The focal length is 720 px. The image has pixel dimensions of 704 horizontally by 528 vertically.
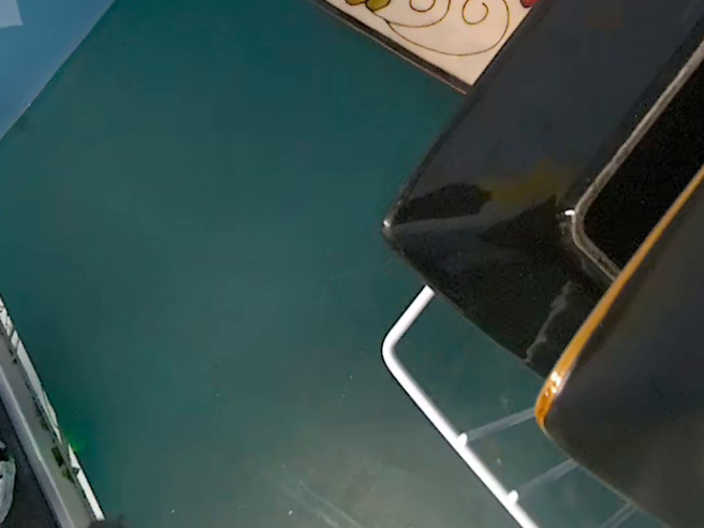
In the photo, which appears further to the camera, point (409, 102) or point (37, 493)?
point (37, 493)

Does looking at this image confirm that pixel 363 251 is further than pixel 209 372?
No

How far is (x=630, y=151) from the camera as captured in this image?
189mm

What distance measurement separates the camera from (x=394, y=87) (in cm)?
47.4

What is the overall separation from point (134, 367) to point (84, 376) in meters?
0.045

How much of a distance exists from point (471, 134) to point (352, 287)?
27.3 centimetres

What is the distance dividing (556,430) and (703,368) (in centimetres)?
3.8

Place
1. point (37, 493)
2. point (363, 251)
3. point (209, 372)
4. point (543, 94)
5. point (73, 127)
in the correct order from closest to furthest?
point (543, 94) < point (363, 251) < point (209, 372) < point (37, 493) < point (73, 127)

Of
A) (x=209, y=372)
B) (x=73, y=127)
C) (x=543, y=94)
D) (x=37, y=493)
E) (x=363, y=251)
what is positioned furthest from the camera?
(x=73, y=127)

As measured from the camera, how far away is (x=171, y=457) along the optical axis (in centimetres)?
49.9

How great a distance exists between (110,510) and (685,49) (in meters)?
0.452

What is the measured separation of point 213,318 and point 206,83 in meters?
0.179

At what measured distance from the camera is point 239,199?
0.524 meters

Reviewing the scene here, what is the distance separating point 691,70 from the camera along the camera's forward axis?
18.6 centimetres

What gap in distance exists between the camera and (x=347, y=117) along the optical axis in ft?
1.608

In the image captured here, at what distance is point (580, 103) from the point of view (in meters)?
0.187

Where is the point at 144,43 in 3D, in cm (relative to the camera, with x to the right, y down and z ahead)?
(-17.3, -18.2, 62.8)

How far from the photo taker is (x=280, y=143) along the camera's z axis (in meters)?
0.517

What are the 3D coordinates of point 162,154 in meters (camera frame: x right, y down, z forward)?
(-0.141, -0.085, 0.578)

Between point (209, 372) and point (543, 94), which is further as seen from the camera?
point (209, 372)

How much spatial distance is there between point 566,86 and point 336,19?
0.360 metres

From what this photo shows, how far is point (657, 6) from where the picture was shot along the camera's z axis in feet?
0.594

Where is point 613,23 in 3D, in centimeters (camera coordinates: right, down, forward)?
(7.2, -6.2, 18.2)
